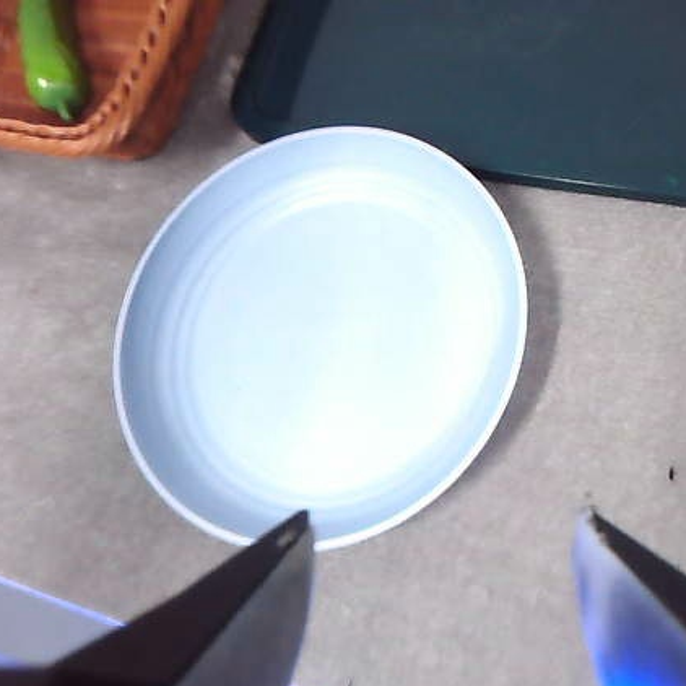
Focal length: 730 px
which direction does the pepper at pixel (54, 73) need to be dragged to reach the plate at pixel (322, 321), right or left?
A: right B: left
A
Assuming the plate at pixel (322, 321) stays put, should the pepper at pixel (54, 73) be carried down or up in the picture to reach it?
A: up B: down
B
